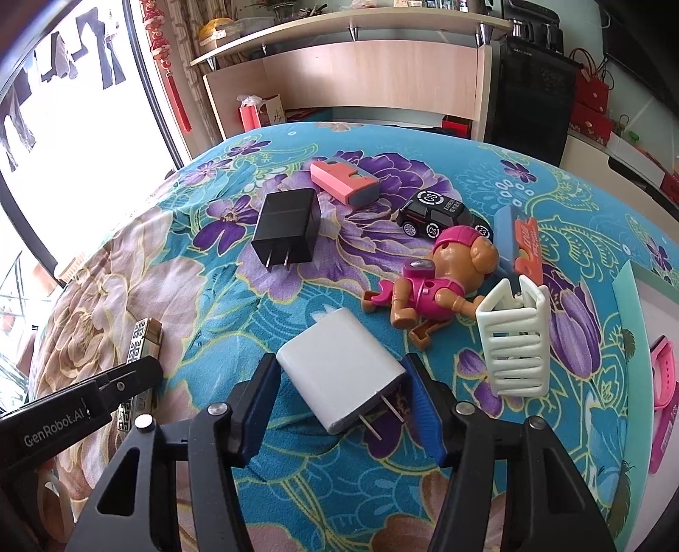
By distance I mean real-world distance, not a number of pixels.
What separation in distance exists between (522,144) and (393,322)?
121.6 cm

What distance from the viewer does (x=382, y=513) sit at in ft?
0.263

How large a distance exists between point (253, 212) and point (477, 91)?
4.017 feet

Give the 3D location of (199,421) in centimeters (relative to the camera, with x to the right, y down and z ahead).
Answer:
(-4.3, 4.0, 6.4)

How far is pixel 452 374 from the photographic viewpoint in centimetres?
11.6

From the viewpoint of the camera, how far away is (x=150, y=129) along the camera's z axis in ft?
3.198

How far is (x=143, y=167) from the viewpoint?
113.6 centimetres

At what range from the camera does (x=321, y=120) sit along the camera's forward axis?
1.339 metres

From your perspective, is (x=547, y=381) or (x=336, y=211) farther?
(x=336, y=211)

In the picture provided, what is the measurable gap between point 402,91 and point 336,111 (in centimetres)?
53.1

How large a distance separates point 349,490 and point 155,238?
26.2 cm

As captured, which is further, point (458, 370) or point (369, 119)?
point (369, 119)

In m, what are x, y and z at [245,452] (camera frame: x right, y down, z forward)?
(-0.027, 0.047, 0.063)

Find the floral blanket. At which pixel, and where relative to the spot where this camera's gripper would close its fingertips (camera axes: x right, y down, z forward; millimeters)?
[296, 136], offset (-62, -263, 199)

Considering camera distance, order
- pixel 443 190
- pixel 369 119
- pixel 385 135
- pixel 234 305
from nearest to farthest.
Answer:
pixel 234 305 < pixel 443 190 < pixel 385 135 < pixel 369 119

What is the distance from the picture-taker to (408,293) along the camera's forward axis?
0.123 m

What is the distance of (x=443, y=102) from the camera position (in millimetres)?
946

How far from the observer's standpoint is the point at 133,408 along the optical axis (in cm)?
11.0

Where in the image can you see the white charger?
(340, 374)
